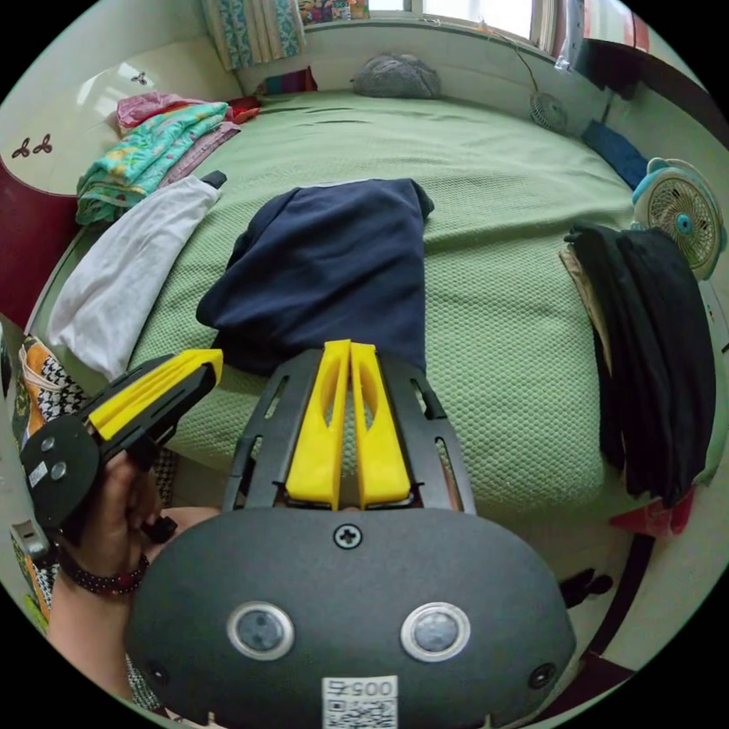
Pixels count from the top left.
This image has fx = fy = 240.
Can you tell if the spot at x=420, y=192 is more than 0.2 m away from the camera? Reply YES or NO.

YES

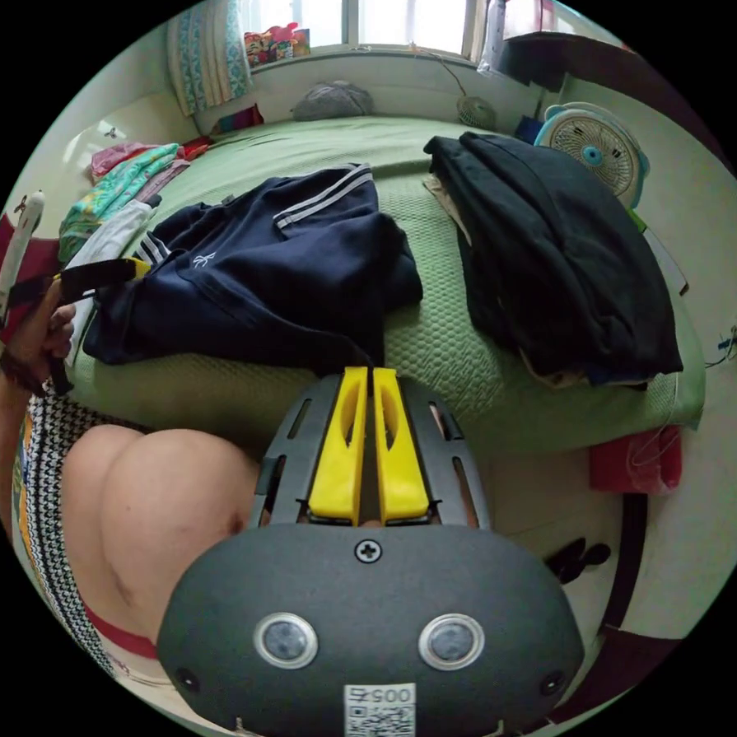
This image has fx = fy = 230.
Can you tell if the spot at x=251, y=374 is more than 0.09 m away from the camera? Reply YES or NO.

YES

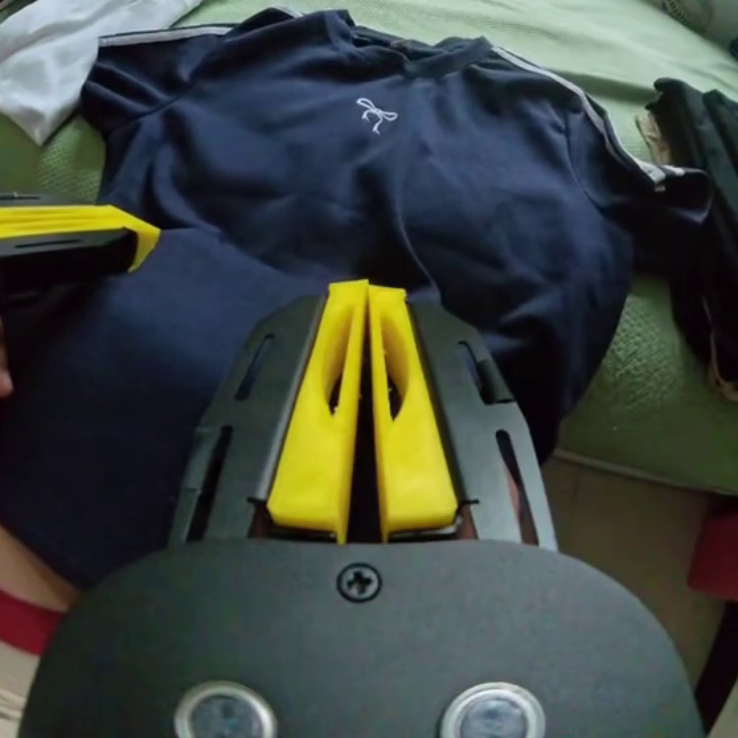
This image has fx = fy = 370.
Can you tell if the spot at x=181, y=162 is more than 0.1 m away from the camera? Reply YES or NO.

YES

